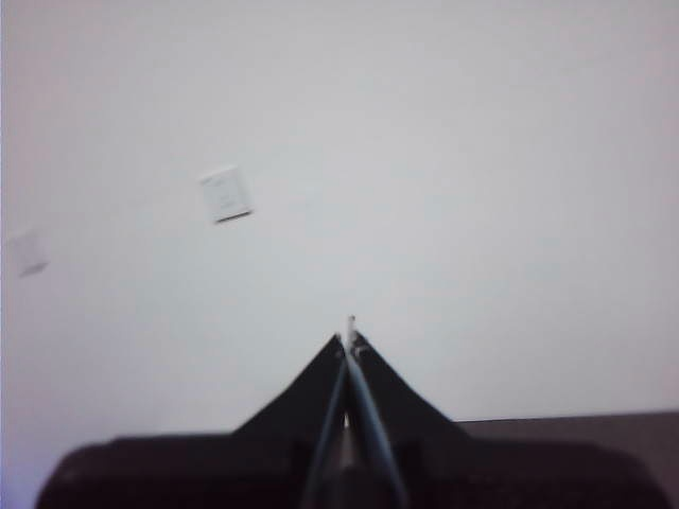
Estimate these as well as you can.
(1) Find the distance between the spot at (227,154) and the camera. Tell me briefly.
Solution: Approximately 87.7cm.
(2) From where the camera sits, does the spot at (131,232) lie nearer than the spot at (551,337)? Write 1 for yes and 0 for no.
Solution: 0
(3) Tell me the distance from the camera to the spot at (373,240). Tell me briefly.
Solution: Roughly 83.8cm from the viewpoint.
